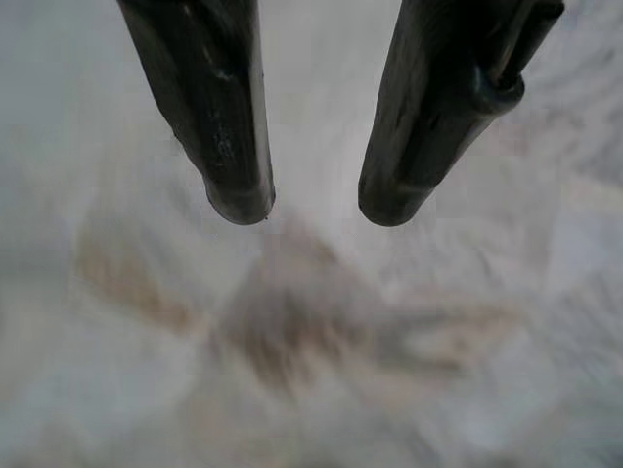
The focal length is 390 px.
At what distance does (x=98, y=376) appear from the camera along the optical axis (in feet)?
2.936

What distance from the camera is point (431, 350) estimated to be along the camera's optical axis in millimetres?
932

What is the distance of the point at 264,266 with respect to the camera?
0.791 meters

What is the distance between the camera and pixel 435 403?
101.8 cm

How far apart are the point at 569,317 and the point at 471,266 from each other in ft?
1.037

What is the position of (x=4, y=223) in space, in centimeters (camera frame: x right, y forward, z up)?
(-66.5, 83.5, 2.2)

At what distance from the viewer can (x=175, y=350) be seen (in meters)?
0.875

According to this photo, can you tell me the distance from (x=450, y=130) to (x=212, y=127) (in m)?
0.037

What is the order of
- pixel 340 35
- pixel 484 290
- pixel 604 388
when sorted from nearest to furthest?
pixel 340 35 → pixel 484 290 → pixel 604 388

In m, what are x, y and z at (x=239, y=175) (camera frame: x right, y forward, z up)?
(-0.013, 0.072, 0.011)

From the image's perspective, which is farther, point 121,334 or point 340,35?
point 121,334

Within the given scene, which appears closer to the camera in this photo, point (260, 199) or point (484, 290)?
point (260, 199)

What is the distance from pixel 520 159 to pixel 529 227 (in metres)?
0.164

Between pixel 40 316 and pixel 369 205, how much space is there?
992 mm

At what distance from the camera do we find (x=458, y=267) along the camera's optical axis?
83.7 cm

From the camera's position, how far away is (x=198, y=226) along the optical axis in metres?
0.747

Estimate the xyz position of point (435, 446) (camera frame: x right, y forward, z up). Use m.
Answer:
(0.359, 1.109, -0.615)

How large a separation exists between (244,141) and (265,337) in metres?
0.848

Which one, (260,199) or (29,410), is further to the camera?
(29,410)

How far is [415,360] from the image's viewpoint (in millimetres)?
941

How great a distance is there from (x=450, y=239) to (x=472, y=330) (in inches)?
10.39

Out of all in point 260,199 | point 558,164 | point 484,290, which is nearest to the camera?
point 260,199

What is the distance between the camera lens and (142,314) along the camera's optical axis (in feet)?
2.768
